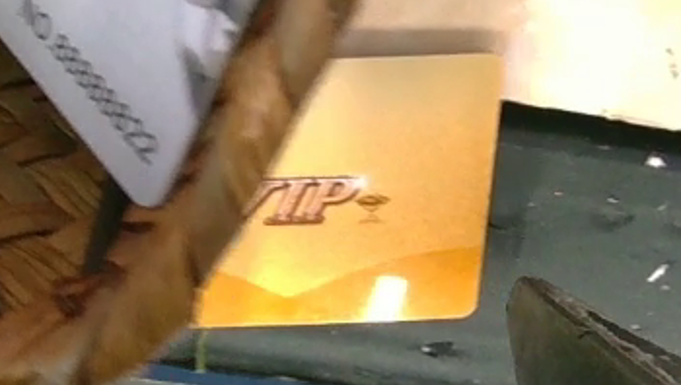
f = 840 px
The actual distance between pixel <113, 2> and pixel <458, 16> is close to 7.4 cm.
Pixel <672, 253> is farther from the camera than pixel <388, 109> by 2.2 cm.
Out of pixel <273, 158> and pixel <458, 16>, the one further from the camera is pixel <458, 16>.
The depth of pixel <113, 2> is 7.3 cm.
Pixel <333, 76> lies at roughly 13.5 cm from the camera.
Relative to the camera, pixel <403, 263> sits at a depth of 15.3 cm.
